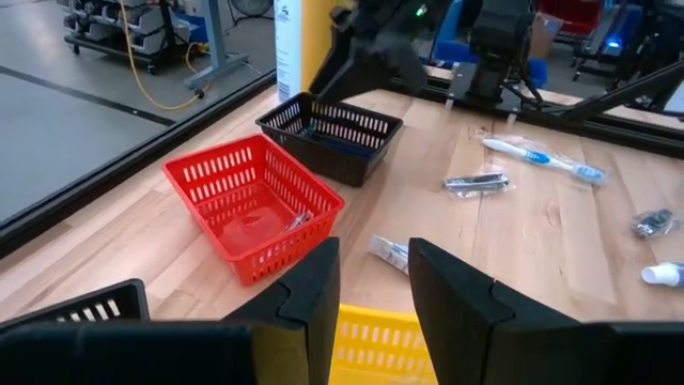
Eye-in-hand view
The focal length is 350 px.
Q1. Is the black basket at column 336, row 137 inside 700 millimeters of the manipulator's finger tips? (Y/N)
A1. Y.

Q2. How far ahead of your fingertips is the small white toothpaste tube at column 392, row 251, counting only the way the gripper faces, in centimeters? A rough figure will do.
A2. 18 centimeters.

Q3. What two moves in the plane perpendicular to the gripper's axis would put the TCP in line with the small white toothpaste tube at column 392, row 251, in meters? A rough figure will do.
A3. Right by 0.03 meters, down by 0.10 meters.

